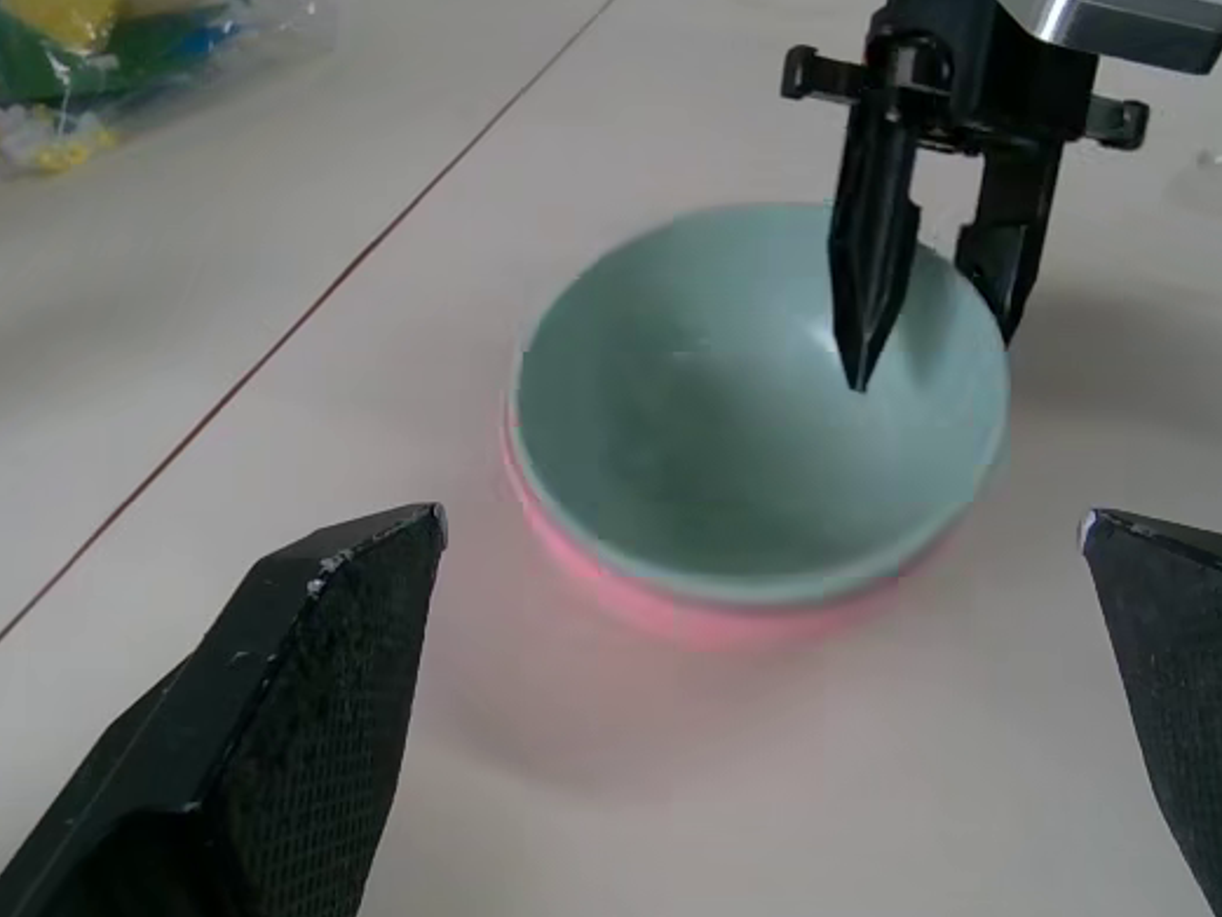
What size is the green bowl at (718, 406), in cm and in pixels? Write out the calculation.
Real size ~ 12.0 cm
Edges: (512, 406), (1007, 406)
Size in the image = 1007 - 512 = 495 px
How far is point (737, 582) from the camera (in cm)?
20.4
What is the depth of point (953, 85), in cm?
21.6
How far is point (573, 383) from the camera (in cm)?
25.6
